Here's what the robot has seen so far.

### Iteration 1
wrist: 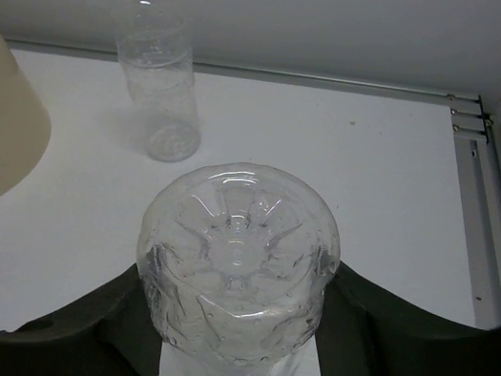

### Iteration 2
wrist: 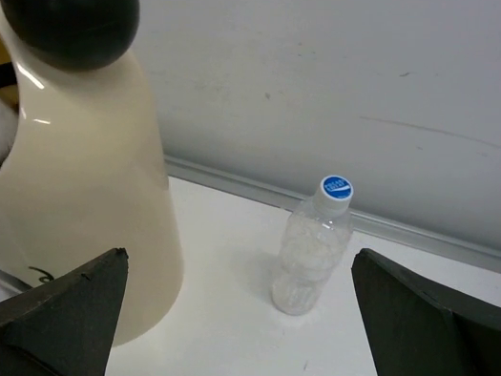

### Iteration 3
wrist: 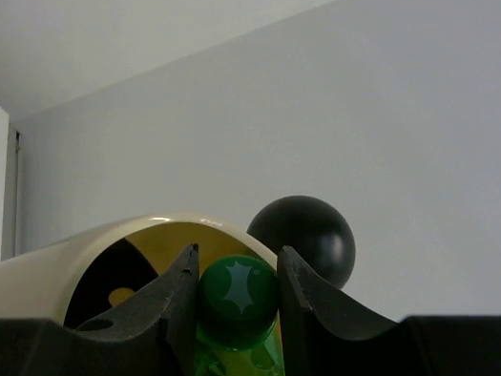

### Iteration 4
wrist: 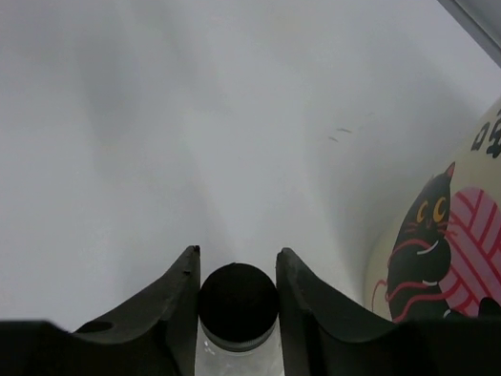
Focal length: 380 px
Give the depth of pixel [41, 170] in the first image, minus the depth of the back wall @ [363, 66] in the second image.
-7.1 centimeters

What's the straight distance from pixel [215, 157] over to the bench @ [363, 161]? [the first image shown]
about 15.9 centimeters

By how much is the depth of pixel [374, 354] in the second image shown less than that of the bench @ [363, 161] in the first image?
28.1 centimeters

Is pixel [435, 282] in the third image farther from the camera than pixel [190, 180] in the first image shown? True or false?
true

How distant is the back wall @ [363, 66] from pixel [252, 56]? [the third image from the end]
about 14.6 centimeters

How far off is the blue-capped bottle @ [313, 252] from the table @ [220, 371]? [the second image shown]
about 17.9 centimeters

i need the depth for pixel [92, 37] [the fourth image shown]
about 43.3 centimeters

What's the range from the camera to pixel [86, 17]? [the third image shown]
about 65.3 centimeters

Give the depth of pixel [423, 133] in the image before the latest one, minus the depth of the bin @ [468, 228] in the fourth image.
41.0 centimeters

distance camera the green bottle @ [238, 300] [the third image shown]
about 12.4 centimeters

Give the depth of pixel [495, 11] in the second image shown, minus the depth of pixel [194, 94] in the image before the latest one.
-31.4 centimeters

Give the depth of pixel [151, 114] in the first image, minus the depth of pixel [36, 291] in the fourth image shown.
7.4 centimeters

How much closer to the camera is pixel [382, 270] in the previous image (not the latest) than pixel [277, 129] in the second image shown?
10.0 centimeters

